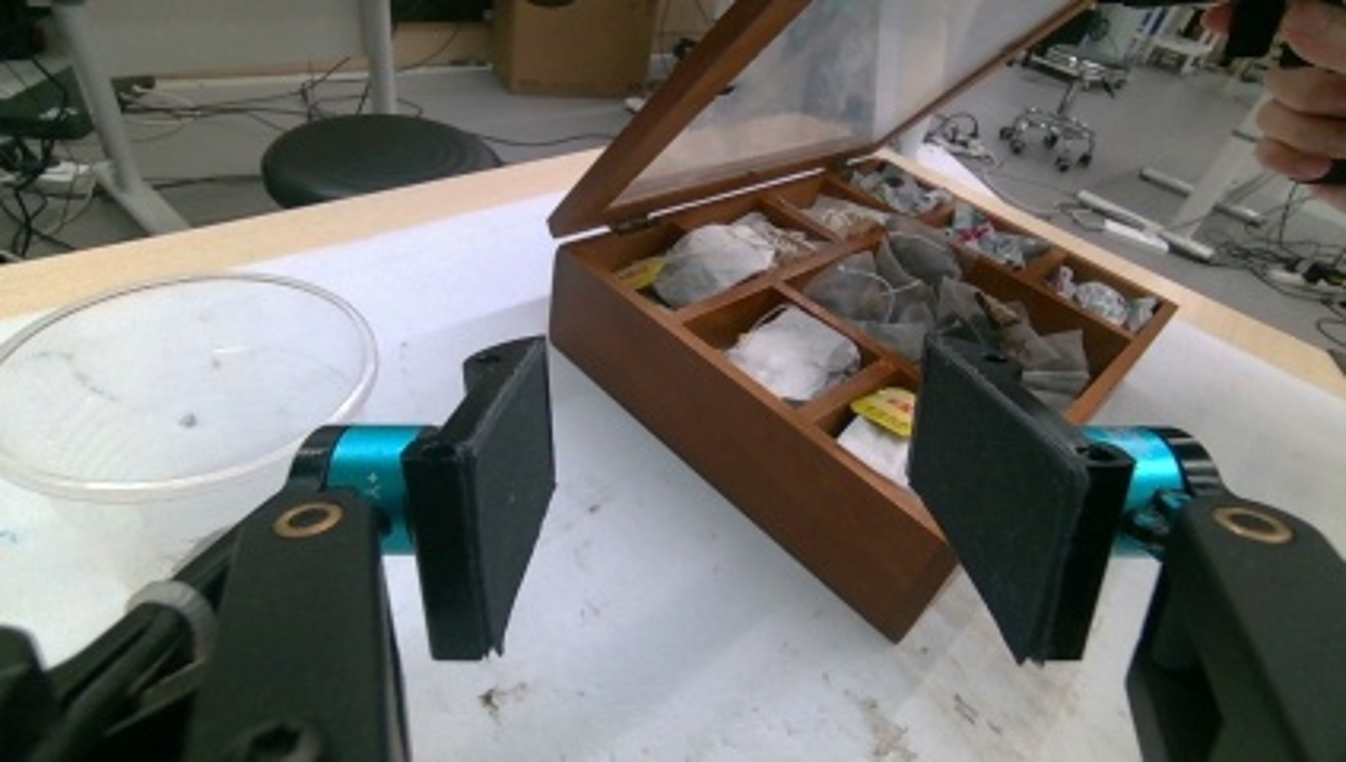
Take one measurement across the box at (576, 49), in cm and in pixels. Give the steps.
Real span: about 55.2 cm
Opposite edges: (493, 49), (649, 49)
Span in the image = 649 - 493 = 156 px
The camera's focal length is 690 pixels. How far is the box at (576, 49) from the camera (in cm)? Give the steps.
Distance = focal length * real span / span in the image = 690 * 55.2 / 156 = 244.2 cm
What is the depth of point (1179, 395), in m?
0.389
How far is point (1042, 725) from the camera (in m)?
0.218
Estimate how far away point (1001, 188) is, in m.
2.552
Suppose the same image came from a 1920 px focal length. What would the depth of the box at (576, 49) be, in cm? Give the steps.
Distance = focal length * real span / span in the image = 1920 * 55.2 / 156 = 679.4 cm
